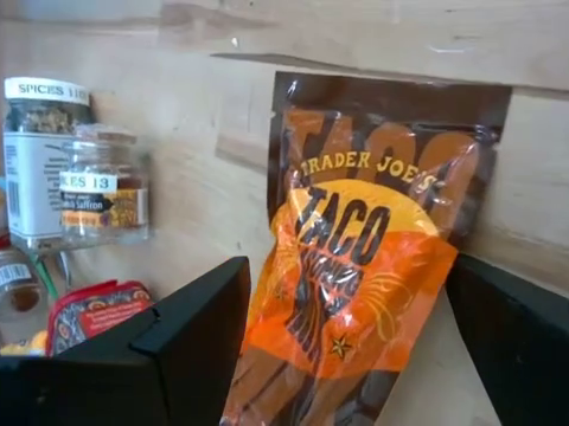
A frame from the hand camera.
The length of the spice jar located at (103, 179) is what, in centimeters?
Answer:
6.1 cm
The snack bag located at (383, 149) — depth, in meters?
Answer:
0.117 m
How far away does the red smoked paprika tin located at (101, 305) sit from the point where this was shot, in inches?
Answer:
7.6 in
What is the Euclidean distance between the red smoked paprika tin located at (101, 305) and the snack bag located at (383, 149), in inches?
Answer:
6.5 in
